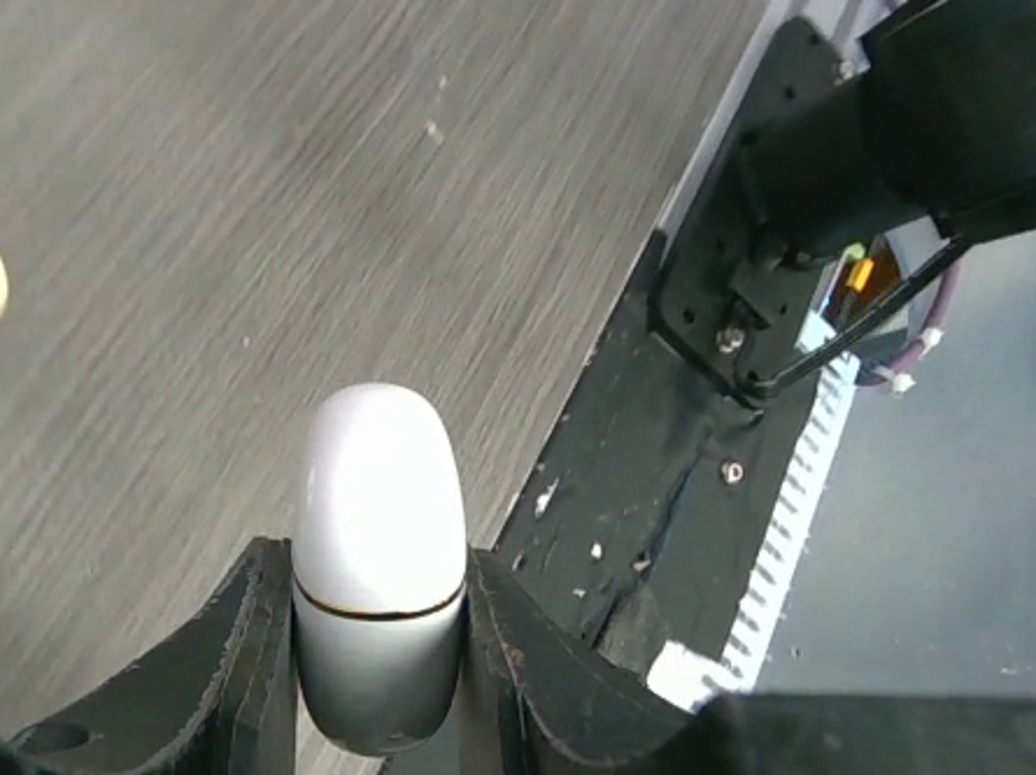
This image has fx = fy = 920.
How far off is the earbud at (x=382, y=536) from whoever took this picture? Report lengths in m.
approx. 0.113 m

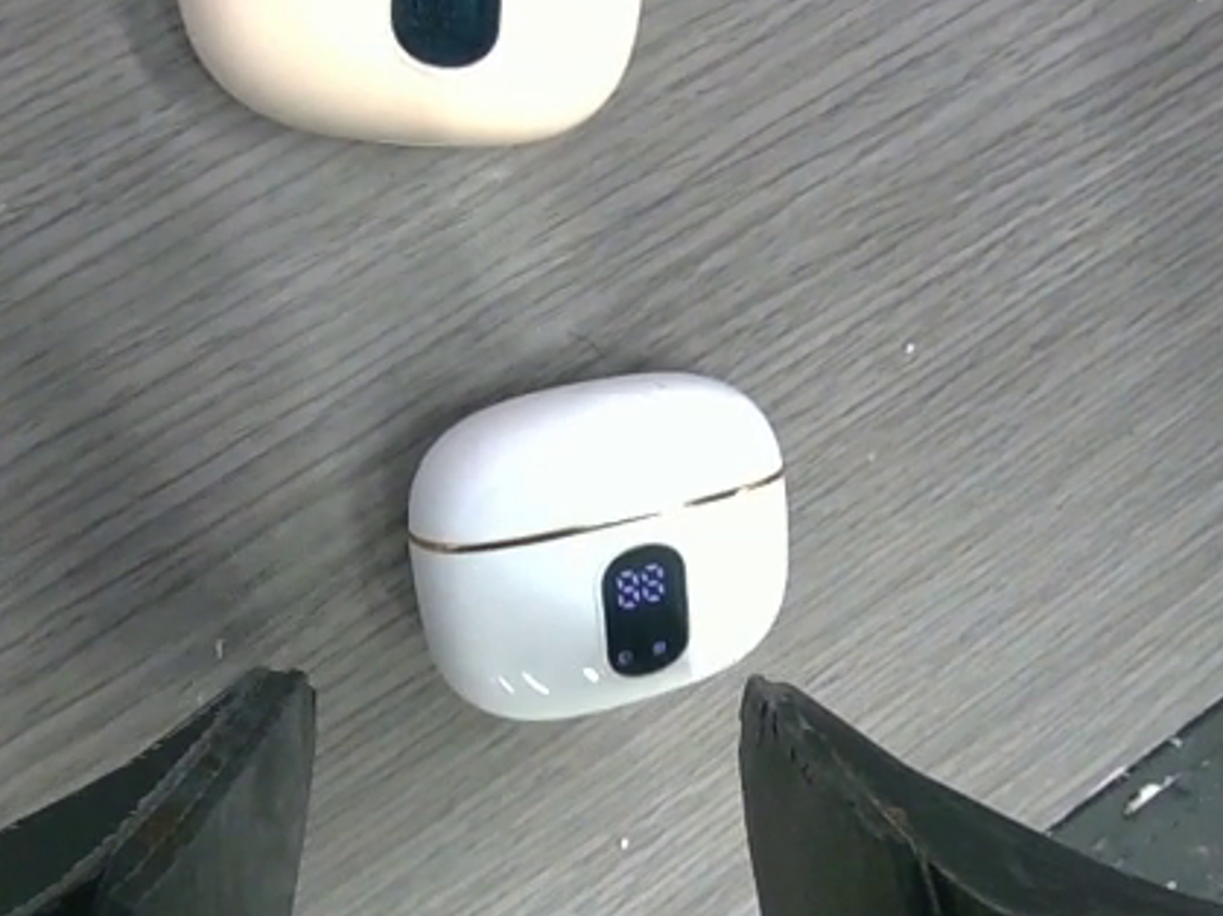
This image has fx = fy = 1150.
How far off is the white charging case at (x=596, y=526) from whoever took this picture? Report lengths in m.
approx. 0.145 m

